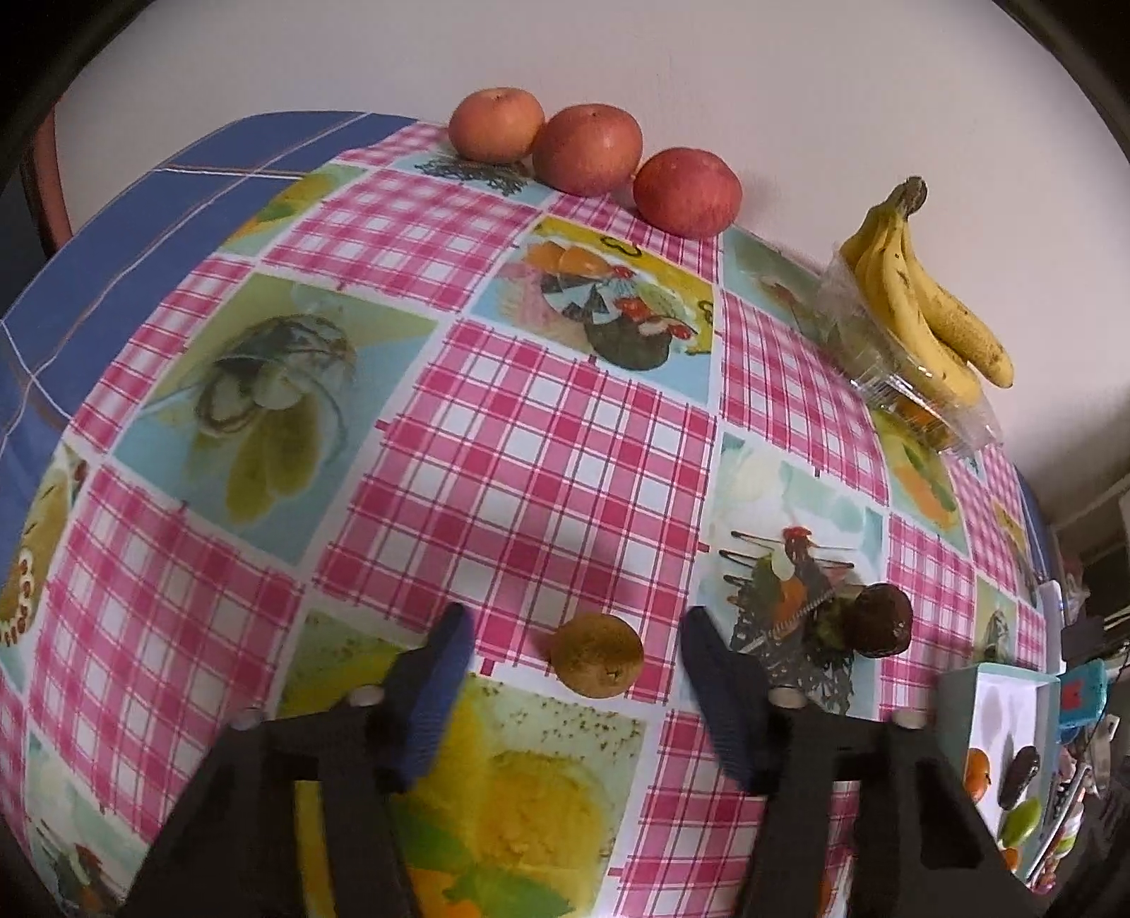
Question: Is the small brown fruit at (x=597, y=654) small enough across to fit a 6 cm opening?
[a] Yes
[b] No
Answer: [a] Yes

